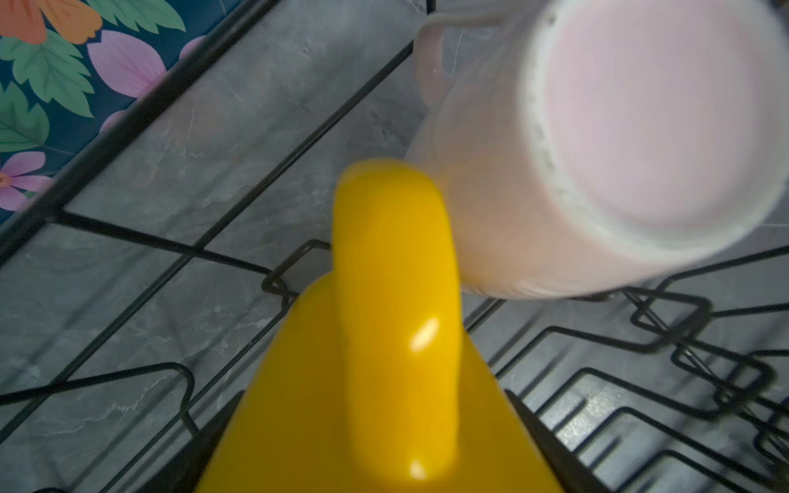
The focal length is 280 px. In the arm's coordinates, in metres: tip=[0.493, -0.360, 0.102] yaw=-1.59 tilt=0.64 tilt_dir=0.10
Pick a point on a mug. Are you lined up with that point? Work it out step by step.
Mug: pixel (601, 146)
Where the gripper would land if lowered straight down: (387, 359)
Offset right in the picture ≈ 0.044 m
Offset up in the picture ≈ 0.058 m
Picture right, in the arm's axes = (cos(yaw), sin(yaw)) = (cos(-1.59), sin(-1.59)) = (-0.019, -1.000)
Picture up, in the arm's axes = (-sin(yaw), cos(yaw)) = (1.000, -0.019)
Move = offset right × picture right + offset up × picture up = 0.044 × (-0.019, -1.000) + 0.058 × (1.000, -0.019) = (0.057, -0.045) m
New position = tip + move = (0.493, -0.360) + (0.057, -0.045) = (0.550, -0.405) m
Length of the move = √(0.057² + (-0.045)²) = 0.073 m
Lined up (within 0.02 m)? 0.073 ≥ 0.02, so no
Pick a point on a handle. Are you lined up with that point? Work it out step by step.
Handle: pixel (423, 52)
Where the gripper would land if lowered straight down: (387, 359)
Offset right in the picture ≈ 0.021 m
Offset up in the picture ≈ 0.138 m
Picture right, in the arm's axes = (cos(yaw), sin(yaw)) = (cos(-1.59), sin(-1.59)) = (-0.019, -1.000)
Picture up, in the arm's axes = (-sin(yaw), cos(yaw)) = (1.000, -0.019)
Move = offset right × picture right + offset up × picture up = 0.021 × (-0.019, -1.000) + 0.138 × (1.000, -0.019) = (0.138, -0.024) m
New position = tip + move = (0.493, -0.360) + (0.138, -0.024) = (0.631, -0.384) m
Length of the move = √(0.138² + (-0.024)²) = 0.140 m
Lined up (within 0.02 m)? 0.140 ≥ 0.02, so no
